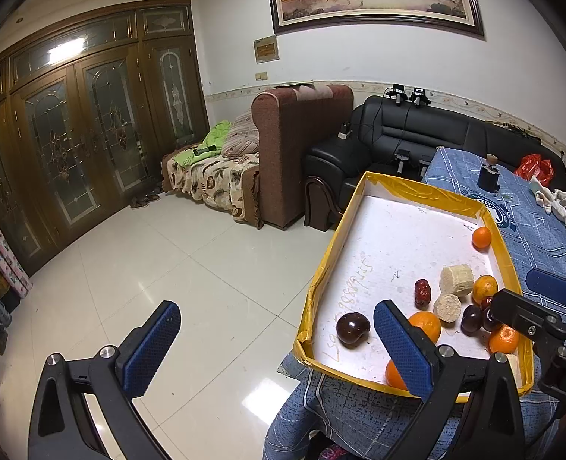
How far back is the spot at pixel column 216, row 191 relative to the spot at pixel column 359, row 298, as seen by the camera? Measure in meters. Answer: 1.55 m
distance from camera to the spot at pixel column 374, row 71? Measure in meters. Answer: 1.44 m
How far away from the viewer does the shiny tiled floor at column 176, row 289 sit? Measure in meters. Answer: 1.24 m
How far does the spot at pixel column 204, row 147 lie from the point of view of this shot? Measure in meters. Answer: 2.02 m
